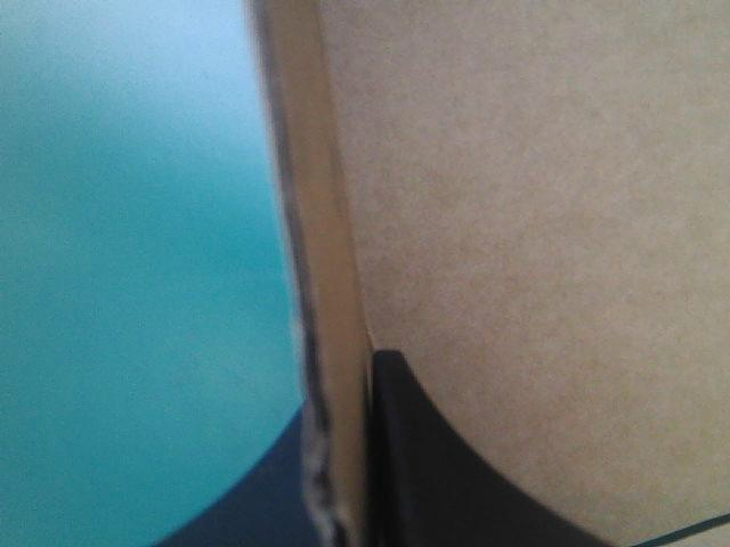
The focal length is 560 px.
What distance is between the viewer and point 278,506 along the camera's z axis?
66 millimetres

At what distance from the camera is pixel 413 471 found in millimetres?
74

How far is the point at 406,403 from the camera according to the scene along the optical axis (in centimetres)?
9.3

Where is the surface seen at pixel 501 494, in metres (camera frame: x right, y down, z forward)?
(0.017, 0.030, 0.068)

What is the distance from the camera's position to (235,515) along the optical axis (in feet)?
0.21

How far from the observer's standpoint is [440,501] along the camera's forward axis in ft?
0.22

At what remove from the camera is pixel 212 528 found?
0.201 ft

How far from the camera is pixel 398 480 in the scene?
0.07 meters

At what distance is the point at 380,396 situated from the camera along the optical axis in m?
0.10

